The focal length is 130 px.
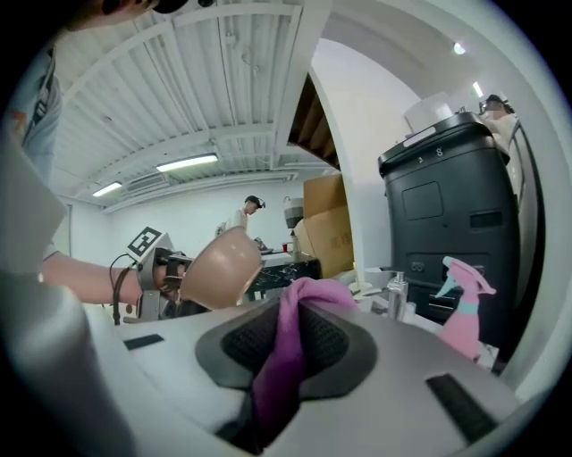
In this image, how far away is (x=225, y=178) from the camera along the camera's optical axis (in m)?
2.974

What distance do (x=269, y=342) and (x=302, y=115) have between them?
2.525 meters

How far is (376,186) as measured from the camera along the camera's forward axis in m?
0.747

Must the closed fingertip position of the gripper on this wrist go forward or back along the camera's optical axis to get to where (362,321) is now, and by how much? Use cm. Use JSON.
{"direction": "back", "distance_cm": 4.6}

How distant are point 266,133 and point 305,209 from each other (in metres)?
1.916

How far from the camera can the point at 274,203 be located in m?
3.506

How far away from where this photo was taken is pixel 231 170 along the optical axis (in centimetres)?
320.6

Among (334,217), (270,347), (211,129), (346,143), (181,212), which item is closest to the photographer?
(270,347)

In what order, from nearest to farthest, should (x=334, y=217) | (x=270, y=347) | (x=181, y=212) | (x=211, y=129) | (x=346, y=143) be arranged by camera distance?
(x=270, y=347) < (x=346, y=143) < (x=334, y=217) < (x=211, y=129) < (x=181, y=212)

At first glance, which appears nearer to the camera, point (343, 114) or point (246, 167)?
point (343, 114)

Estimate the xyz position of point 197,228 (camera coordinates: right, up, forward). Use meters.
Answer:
(-2.319, 0.134, 3.078)

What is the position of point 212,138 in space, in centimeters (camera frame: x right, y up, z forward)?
(-116.5, 144.7, 165.2)

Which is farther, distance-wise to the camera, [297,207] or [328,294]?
[297,207]

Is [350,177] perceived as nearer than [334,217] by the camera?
Yes

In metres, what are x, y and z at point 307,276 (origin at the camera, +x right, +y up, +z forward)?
(0.121, -0.283, 0.860)

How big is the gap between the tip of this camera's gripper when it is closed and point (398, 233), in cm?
62.9

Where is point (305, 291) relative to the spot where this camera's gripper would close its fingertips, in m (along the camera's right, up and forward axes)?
(0.020, 0.006, -0.003)

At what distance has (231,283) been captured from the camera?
0.477ft

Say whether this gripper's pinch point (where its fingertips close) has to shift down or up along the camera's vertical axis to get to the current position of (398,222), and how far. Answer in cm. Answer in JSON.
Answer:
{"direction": "up", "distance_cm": 9.9}

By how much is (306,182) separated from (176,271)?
73.3 centimetres

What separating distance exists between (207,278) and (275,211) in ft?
11.242

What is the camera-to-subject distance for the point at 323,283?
0.351 feet

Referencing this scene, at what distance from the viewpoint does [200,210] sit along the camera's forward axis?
10.227 ft

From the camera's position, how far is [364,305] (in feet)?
1.050

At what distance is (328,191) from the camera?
85.2 centimetres

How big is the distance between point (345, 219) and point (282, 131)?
186.0cm

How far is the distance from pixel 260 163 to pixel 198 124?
1737mm
